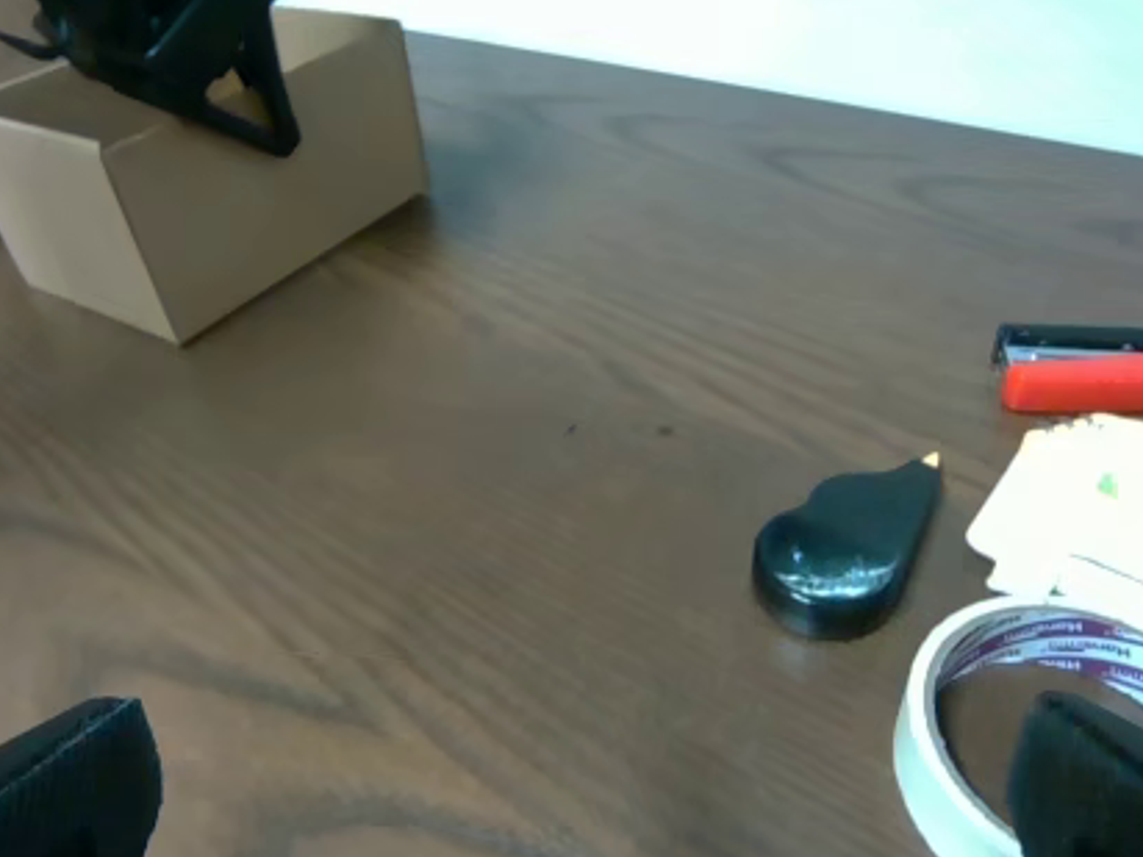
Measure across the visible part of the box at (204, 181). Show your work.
True size ~ 22.5 cm
Endpoints: (1, 233), (418, 128)
Size in pixels = sqrt((418 - 1)**2 + (233 - 128)**2) = 430 px
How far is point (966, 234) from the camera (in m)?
0.47
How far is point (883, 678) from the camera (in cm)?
27.2
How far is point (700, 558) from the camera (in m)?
0.31
